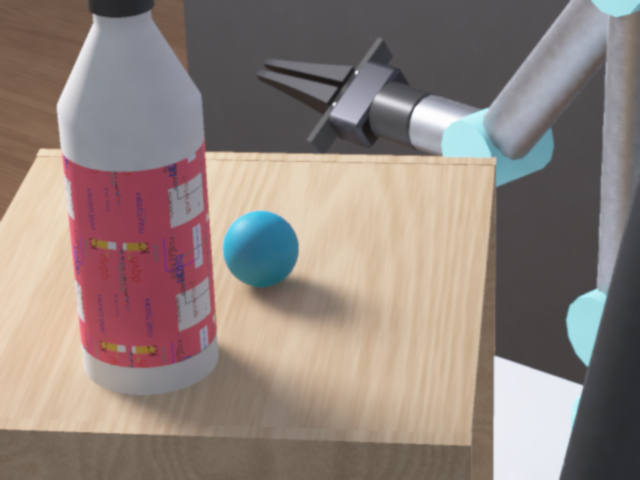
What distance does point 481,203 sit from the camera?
1127 millimetres

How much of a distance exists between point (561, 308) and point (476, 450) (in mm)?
1050

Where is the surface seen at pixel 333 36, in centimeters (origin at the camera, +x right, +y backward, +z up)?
(1.6, -234.4, 23.7)

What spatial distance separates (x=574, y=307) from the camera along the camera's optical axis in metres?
1.425

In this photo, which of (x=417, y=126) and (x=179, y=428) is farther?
(x=417, y=126)

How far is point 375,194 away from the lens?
114.1cm

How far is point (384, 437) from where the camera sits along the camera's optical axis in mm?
918

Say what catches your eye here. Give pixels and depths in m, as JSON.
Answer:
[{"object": "bottle", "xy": [138, 207], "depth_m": 0.912}]

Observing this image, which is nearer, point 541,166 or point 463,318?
point 463,318

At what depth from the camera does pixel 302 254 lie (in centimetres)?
108.0

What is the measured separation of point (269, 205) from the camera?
1.133 metres

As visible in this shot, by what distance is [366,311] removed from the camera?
1022 mm

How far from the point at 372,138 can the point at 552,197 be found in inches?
25.68

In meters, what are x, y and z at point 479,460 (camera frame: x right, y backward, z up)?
(0.100, -1.266, -0.139)

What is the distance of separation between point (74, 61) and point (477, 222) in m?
2.817

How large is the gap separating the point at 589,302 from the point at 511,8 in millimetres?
817

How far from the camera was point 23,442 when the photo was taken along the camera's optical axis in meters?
0.937

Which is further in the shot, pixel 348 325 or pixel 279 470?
pixel 348 325
